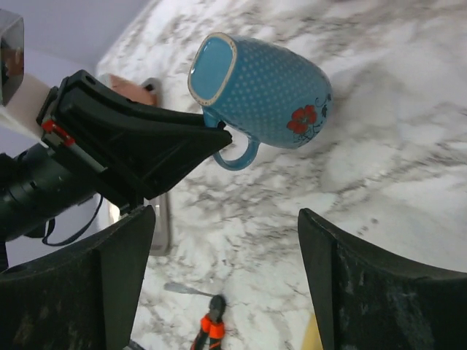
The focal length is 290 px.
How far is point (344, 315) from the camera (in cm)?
8.6
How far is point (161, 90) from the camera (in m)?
0.558
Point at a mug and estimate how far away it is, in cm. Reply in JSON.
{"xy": [270, 90], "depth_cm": 20.4}
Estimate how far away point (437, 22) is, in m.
0.240
